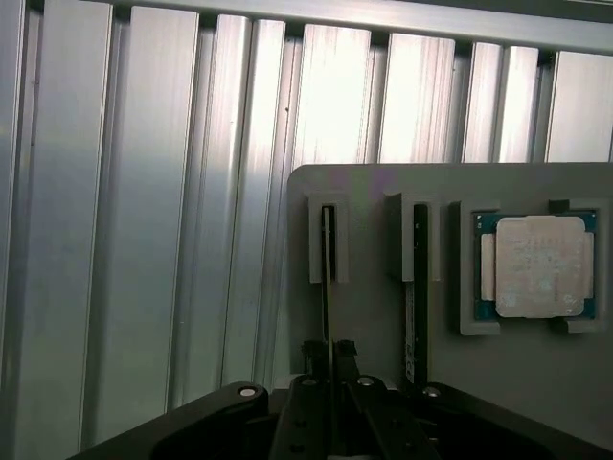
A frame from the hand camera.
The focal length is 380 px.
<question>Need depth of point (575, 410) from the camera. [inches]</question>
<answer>Looking through the camera, point (575, 410) is about 6.8 inches away.</answer>
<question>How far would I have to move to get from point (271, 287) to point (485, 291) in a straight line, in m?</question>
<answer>distance from point (271, 287) to point (485, 291) is roughly 0.094 metres</answer>
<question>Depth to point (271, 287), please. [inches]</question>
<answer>The depth of point (271, 287) is 7.0 inches.</answer>
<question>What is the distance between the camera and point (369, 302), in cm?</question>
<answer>In camera coordinates, point (369, 302) has a depth of 16.9 centimetres.</answer>
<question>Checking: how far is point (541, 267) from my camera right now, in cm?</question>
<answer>From the viewpoint of this photo, point (541, 267) is 15.7 centimetres away.</answer>
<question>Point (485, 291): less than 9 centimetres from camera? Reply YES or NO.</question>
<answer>NO</answer>
